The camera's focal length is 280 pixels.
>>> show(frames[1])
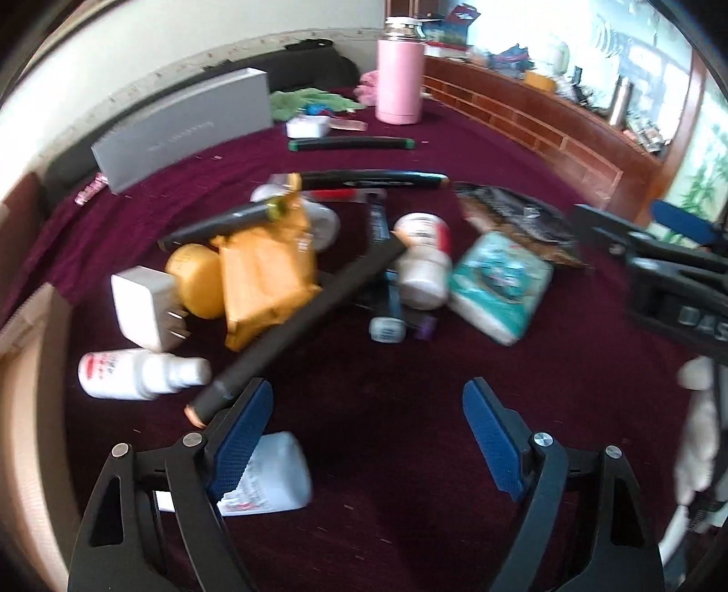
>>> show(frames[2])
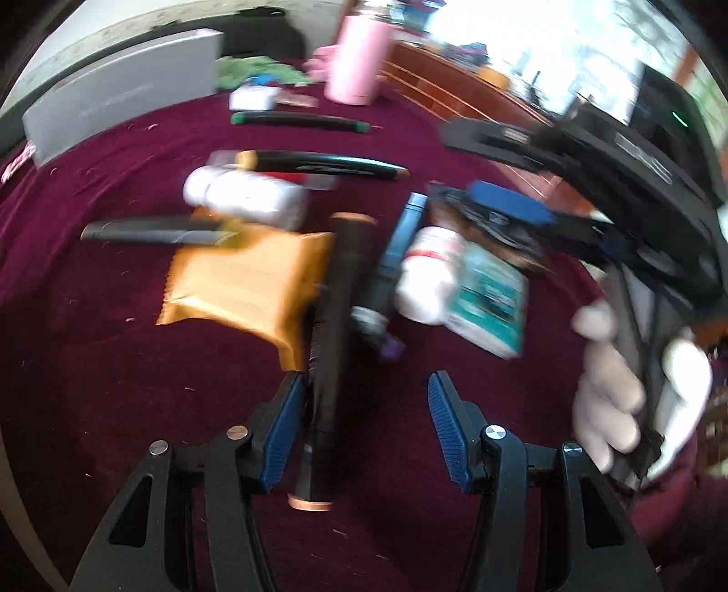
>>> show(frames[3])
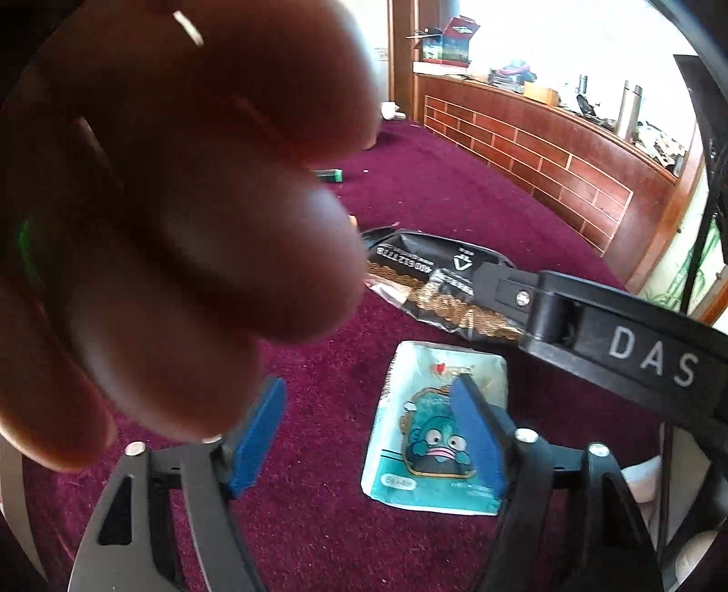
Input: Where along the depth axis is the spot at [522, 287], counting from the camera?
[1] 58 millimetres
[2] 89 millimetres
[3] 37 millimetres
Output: [2]
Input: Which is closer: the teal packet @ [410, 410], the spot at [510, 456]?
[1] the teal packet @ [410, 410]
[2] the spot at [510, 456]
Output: [2]
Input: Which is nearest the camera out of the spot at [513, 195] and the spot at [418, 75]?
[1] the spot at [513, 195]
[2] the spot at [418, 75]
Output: [1]
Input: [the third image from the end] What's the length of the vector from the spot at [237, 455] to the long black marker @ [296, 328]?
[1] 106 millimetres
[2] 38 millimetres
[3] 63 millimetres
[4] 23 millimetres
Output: [3]
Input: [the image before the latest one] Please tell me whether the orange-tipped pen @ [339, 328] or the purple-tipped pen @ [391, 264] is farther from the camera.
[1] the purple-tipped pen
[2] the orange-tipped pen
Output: [1]
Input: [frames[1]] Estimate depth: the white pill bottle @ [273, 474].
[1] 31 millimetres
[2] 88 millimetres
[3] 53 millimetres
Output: [2]
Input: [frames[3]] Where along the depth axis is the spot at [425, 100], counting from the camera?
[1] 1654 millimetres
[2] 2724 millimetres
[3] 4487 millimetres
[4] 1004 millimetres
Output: [4]
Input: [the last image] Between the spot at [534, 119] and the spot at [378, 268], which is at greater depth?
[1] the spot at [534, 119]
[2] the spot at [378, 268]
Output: [1]
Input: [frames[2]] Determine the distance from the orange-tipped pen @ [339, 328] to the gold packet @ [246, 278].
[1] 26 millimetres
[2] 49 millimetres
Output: [2]
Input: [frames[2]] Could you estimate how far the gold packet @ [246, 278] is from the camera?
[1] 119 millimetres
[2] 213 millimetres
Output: [1]
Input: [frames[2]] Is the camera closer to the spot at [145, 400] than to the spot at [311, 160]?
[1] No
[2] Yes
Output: [2]
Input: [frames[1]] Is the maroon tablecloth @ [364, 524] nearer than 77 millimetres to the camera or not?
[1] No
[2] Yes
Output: [1]
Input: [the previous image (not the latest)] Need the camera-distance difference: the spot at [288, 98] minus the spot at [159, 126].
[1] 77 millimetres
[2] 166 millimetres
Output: [1]
